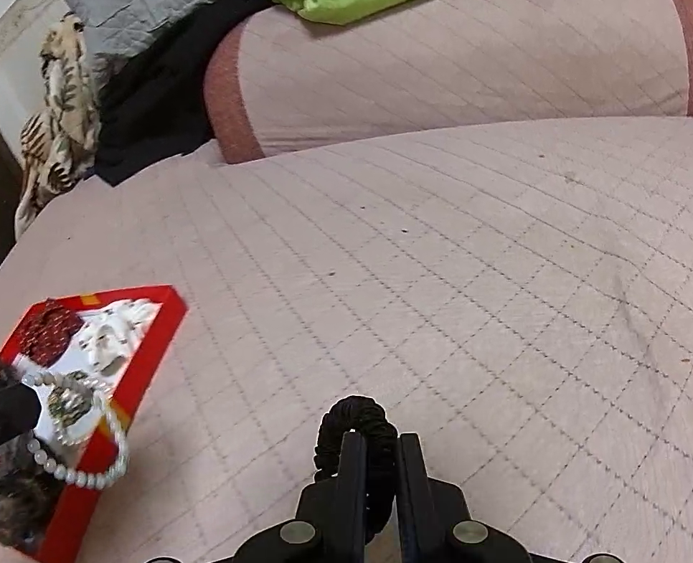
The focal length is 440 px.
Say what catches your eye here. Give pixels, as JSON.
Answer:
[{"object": "black bead bracelet", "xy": [356, 417]}]

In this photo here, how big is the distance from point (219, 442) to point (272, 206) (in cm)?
28.8

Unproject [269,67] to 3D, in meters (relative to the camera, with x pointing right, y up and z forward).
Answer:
(-0.114, 0.312, 0.581)

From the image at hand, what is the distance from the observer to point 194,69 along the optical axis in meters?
0.645

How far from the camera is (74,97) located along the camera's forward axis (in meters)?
0.724

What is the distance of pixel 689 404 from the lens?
19.0 cm

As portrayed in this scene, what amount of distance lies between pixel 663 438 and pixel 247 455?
0.252 m

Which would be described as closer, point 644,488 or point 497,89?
point 644,488

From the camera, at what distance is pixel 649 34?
1.317 feet

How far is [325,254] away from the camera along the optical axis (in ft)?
1.288

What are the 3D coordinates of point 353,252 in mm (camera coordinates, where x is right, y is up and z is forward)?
(6, 25, 382)

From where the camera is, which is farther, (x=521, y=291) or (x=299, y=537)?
(x=521, y=291)

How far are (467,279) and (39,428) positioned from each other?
40.3 cm

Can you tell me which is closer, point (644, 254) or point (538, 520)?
point (538, 520)

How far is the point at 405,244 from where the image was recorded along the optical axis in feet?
1.213

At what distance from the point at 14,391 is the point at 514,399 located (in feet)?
0.832

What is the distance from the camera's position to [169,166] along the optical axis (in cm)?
69.9

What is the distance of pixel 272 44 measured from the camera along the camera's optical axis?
575 millimetres
